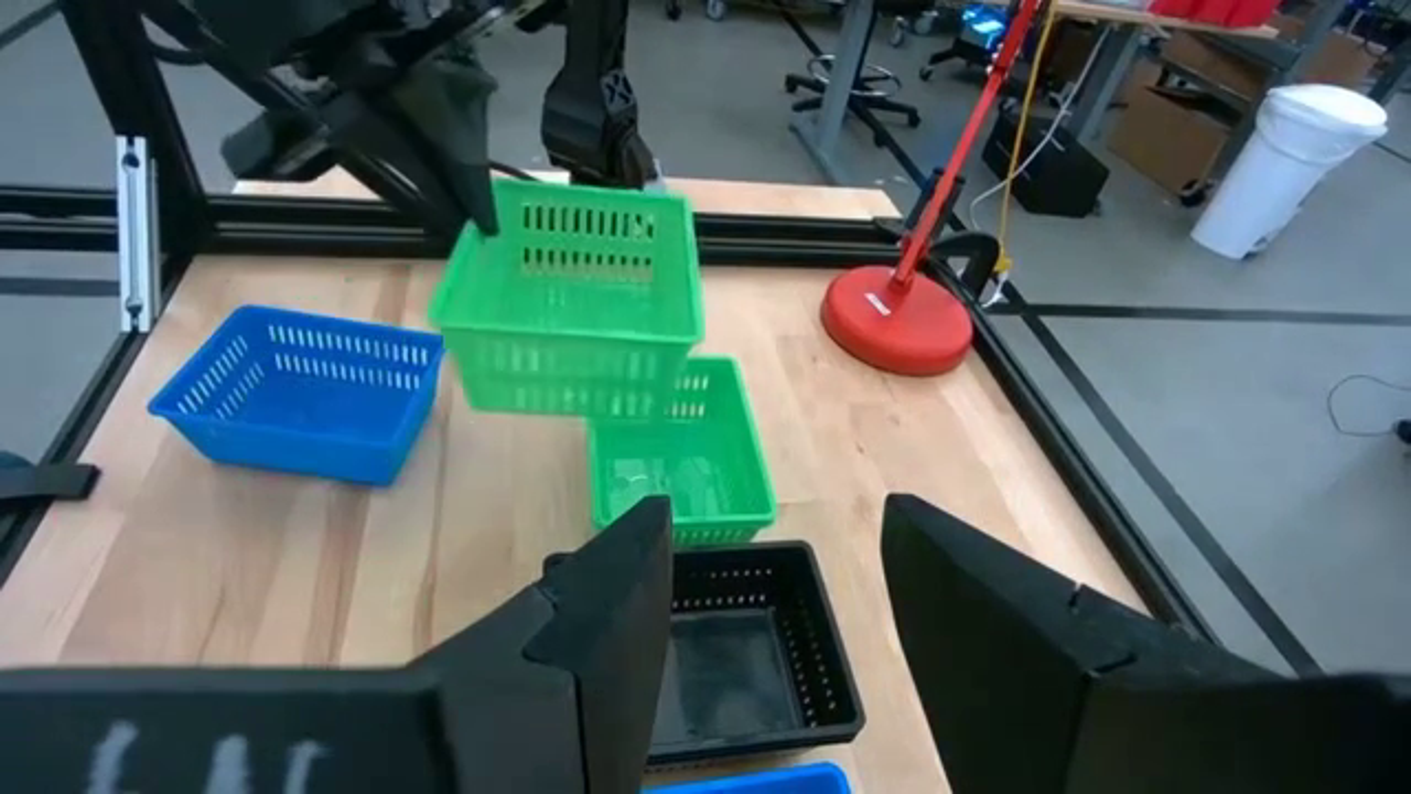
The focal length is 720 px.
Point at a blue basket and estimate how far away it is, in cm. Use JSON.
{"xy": [300, 395], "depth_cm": 52.0}
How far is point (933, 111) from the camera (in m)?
3.370
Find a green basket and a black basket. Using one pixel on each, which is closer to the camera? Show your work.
Green basket: pixel (688, 455), depth: about 53.5 cm
Black basket: pixel (757, 698), depth: about 40.7 cm
Compare the depths: 40.7 < 53.5
Answer: black basket
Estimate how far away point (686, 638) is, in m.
0.425
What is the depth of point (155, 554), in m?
0.420
